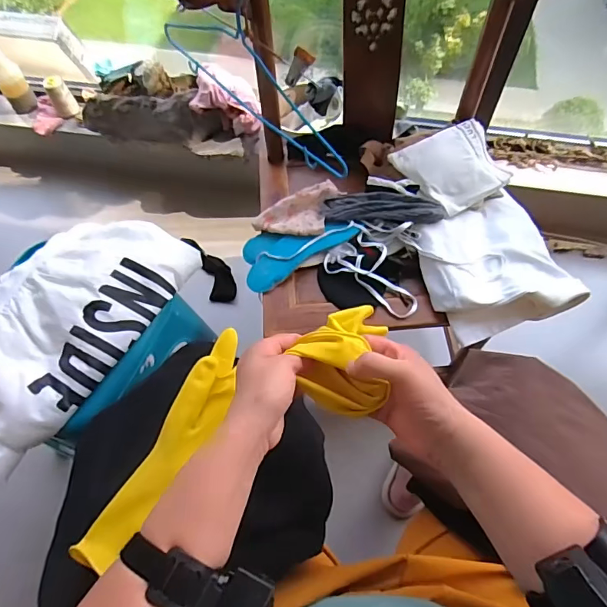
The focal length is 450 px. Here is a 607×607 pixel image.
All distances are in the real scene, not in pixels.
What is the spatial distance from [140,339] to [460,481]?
1.625ft

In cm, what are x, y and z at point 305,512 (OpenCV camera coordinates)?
(0.2, 21.9, 46.9)

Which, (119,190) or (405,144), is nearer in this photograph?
(405,144)

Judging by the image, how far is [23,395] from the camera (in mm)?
604

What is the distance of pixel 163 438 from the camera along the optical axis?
0.49m

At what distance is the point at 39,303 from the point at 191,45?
3.143ft

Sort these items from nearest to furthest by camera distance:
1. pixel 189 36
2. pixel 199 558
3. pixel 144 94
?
pixel 199 558
pixel 144 94
pixel 189 36

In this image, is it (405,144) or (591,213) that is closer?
(405,144)

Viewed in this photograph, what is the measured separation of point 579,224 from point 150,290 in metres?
1.37

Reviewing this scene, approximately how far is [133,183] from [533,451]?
1.26 meters

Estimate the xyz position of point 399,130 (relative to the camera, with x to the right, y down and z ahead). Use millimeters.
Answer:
(261, -469, 1208)

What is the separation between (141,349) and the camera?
68.2 cm

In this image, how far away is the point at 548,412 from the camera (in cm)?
51.2

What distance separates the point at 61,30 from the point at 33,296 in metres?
1.16

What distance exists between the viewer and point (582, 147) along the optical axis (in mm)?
1187

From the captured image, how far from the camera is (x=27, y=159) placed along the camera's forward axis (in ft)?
4.62

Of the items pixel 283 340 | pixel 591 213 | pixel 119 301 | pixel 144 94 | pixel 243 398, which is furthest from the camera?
pixel 591 213

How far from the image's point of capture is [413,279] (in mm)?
772

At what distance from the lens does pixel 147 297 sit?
27.04 inches

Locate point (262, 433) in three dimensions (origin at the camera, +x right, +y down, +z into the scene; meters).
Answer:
(-0.035, 0.111, 0.380)

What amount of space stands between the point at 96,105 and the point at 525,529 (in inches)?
51.52

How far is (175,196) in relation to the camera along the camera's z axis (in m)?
1.34
